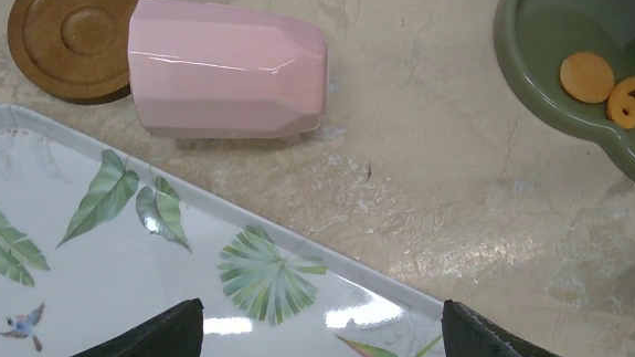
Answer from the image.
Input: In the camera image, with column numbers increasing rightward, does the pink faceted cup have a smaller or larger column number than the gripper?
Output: smaller
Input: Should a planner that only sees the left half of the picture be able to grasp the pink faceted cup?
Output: yes
